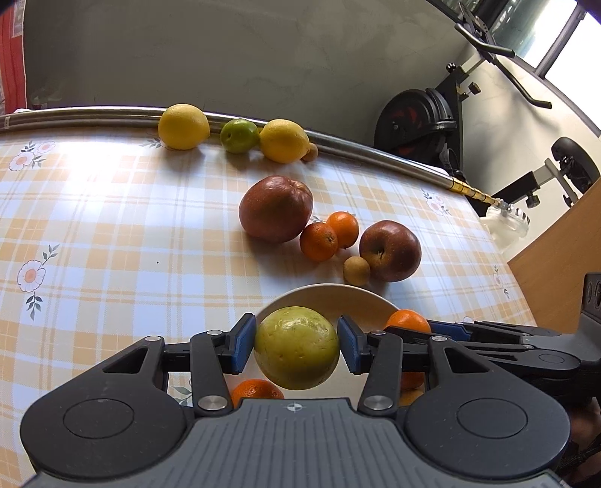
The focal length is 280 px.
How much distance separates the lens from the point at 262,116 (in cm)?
134.6

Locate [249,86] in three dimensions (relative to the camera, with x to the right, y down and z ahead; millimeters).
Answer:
(-224, -814, 1185)

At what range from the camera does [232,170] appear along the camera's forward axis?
0.316 meters

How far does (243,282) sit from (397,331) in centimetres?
13.2

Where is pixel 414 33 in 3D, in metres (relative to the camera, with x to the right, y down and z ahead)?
(0.607, -1.123, 1.000)

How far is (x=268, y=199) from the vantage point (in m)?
0.236

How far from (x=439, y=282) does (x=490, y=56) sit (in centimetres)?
107.2

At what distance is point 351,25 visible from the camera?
3.189 feet

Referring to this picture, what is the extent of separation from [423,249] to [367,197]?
0.108 metres

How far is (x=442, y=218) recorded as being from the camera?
441 millimetres

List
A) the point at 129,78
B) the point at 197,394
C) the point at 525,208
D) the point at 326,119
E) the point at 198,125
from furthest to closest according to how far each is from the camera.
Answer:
the point at 326,119, the point at 129,78, the point at 525,208, the point at 198,125, the point at 197,394

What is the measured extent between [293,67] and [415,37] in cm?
67.2

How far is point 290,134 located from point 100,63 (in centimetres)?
127.9

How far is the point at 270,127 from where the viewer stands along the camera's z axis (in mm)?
319

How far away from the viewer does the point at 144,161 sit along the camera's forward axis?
10.85 inches

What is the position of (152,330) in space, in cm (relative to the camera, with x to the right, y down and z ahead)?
(-10.6, 5.7, 18.5)

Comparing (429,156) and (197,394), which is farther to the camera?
(429,156)

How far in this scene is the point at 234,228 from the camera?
26.8 cm

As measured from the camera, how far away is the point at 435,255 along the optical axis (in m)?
0.367

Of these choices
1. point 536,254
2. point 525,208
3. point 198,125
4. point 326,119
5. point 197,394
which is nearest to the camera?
point 197,394

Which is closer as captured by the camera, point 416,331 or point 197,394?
point 197,394

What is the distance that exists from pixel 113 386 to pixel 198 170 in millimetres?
279

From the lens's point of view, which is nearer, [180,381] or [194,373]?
[194,373]
